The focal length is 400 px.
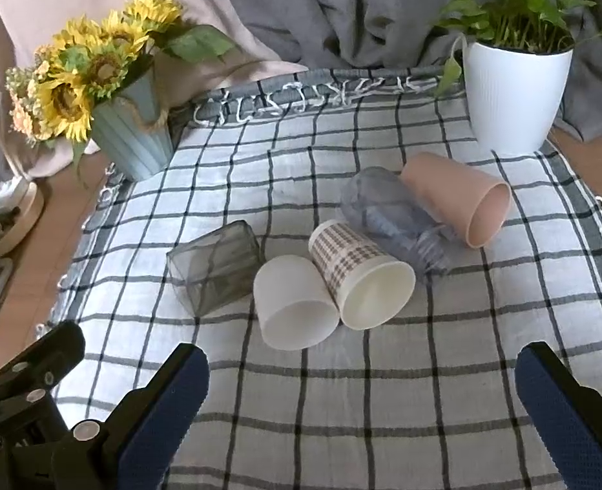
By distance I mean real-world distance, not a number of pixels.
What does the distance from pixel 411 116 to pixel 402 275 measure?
0.32 m

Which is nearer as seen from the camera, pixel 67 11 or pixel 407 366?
pixel 407 366

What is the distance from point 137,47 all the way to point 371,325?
42.7 centimetres

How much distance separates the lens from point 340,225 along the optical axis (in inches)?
14.49

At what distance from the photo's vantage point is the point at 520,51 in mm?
336

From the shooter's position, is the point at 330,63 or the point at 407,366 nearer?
the point at 407,366

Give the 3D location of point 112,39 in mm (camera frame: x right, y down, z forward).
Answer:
(-251, -254, 418)

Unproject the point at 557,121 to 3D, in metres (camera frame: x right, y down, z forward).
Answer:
(0.368, -0.182, 0.472)

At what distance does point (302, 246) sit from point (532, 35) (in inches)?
14.65

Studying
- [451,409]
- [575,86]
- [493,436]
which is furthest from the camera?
[575,86]

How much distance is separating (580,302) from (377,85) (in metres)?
0.44

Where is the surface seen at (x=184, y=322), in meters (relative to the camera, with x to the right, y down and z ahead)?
(-0.124, 0.081, 0.402)

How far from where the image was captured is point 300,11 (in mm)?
503

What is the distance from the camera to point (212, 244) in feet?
1.42

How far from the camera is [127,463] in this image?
2.70 inches

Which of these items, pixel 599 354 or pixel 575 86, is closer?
pixel 599 354

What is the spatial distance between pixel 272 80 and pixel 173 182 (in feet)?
0.76

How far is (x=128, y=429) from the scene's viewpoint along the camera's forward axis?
0.243ft

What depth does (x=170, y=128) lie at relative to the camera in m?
0.64

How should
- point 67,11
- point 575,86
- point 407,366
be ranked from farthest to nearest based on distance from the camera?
1. point 67,11
2. point 575,86
3. point 407,366

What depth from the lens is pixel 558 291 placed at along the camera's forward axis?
317 millimetres

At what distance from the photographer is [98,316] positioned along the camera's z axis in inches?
17.11

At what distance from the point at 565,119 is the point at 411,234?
0.36 meters
